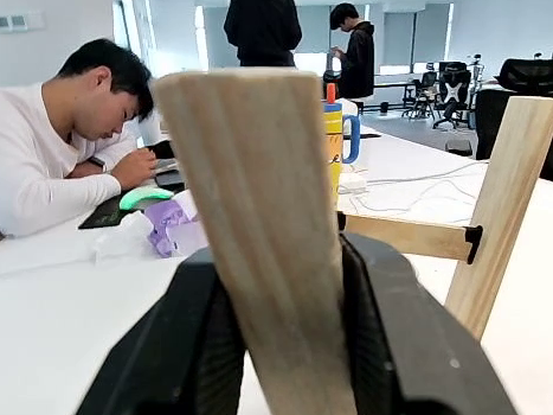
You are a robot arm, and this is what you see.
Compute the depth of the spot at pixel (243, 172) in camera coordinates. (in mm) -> About 64 millimetres from the camera.
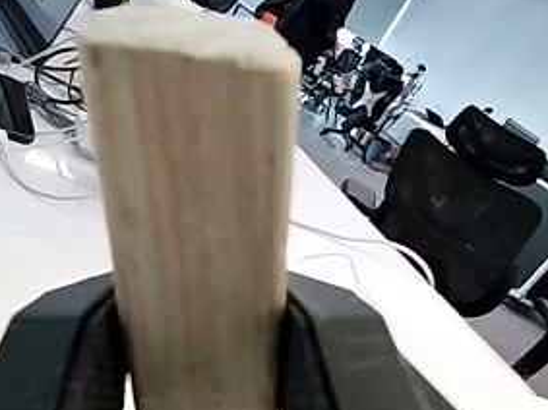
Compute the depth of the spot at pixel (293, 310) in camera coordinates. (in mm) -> About 80 millimetres from the camera.
